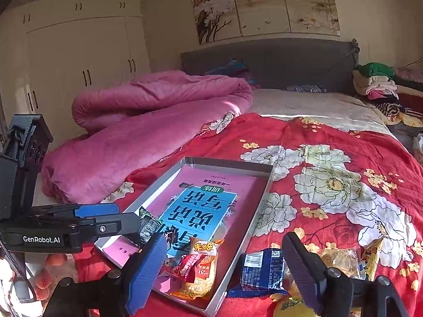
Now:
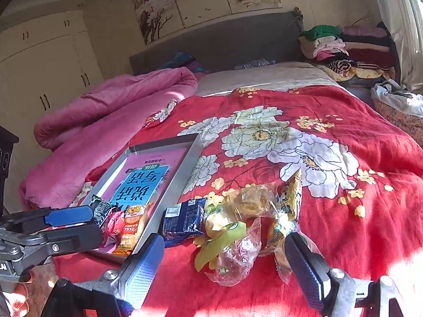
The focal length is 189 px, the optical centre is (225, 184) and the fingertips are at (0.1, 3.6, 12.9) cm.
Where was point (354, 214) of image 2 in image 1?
[411, 287]
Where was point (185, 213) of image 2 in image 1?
[269, 266]
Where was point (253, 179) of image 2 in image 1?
[334, 238]
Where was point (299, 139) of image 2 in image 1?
[374, 201]
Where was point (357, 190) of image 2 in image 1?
[414, 263]
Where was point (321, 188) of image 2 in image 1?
[389, 258]
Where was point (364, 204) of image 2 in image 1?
[418, 279]
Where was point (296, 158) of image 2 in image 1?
[371, 223]
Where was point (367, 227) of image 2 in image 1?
[416, 299]
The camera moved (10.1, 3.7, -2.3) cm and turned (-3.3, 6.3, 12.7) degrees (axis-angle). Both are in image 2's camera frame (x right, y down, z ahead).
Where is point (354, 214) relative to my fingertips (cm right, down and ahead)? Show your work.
In image 1: (411, 287)
Lens distortion: too large to triangulate
Depth ≈ 17.9 cm
Right of the camera ≈ 14.9 cm
Down from the camera ≈ 3.5 cm
Offset = (right, down, depth) - fingertips = (14.9, 3.5, 17.9) - (0.1, 3.6, 12.9) = (14.8, -0.1, 5.0) cm
Between the fingers? no
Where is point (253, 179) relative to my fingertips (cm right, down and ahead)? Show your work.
In image 1: (334, 238)
Lens distortion: too large to triangulate
Depth ≈ 27.3 cm
Right of the camera = (x - centre x) * depth / focal length = (253 - 225) * 27.3 / 189 = 4.0 cm
Down from the camera = (y - centre y) * depth / focal length = (179 - 184) * 27.3 / 189 = -0.7 cm
Offset = (right, down, depth) - fingertips = (4.0, -0.7, 27.3) - (0.1, 3.6, 12.9) = (3.9, -4.3, 14.4) cm
Between the fingers? no
